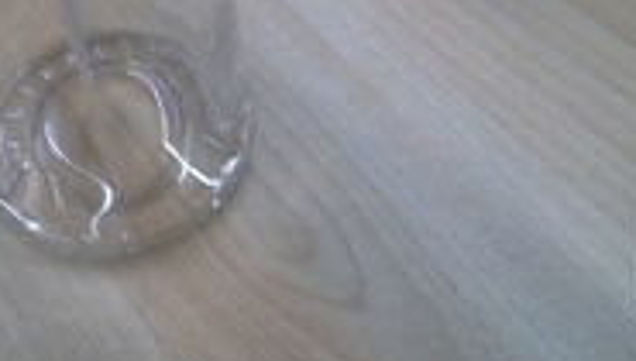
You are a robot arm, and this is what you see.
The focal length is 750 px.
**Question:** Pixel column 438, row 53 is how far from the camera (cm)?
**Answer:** It's about 18.6 cm away.

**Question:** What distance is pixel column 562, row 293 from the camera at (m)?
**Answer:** Close to 0.161 m.

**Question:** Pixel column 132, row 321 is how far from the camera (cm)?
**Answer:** The depth is 14.9 cm.

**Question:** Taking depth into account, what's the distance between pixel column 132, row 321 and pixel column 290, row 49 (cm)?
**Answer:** 7.5 cm

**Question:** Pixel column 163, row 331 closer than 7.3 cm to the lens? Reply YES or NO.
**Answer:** NO

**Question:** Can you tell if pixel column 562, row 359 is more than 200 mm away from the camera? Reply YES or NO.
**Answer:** NO

